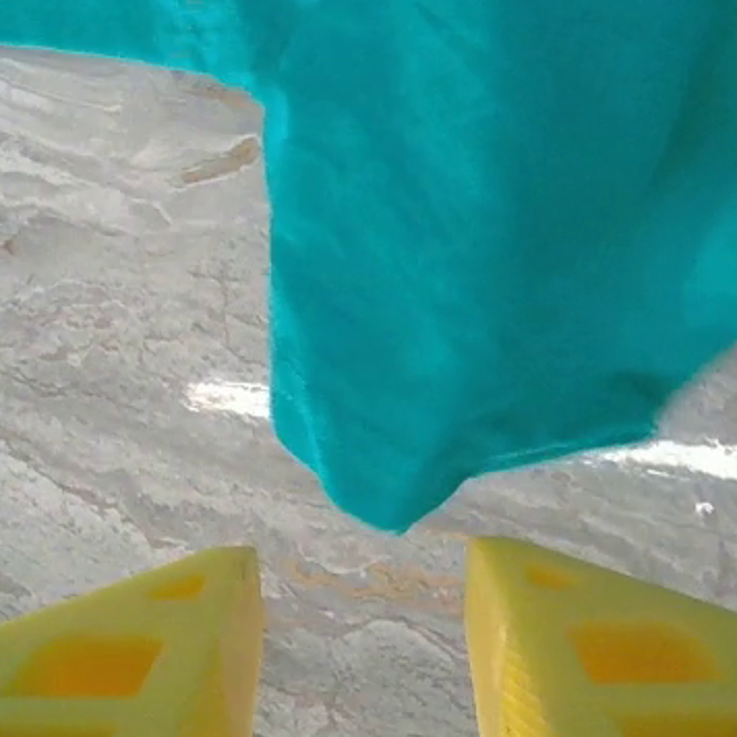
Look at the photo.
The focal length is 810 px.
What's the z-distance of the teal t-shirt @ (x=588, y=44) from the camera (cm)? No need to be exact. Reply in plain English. The range from the camera to the teal t-shirt @ (x=588, y=44) is 16 cm.
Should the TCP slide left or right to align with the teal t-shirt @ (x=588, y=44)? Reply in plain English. To reach the teal t-shirt @ (x=588, y=44), the hand has to go right.
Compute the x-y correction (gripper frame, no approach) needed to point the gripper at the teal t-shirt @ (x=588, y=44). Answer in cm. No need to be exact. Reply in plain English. To center the teal t-shirt @ (x=588, y=44) on the tool axis, the gripper moves 5 cm to the right and 4 cm up.
